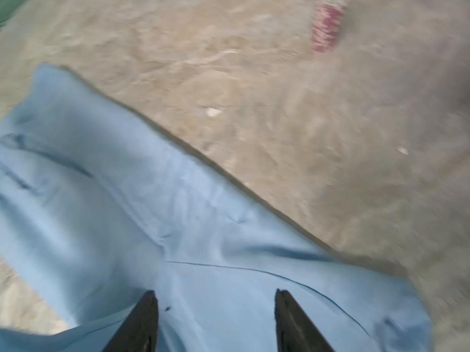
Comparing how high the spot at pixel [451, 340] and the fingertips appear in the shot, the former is lower.
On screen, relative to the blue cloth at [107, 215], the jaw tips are lower.
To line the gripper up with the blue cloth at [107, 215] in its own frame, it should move 139 millimeters left and 101 millimeters down.
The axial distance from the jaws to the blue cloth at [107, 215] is 189 millimeters.
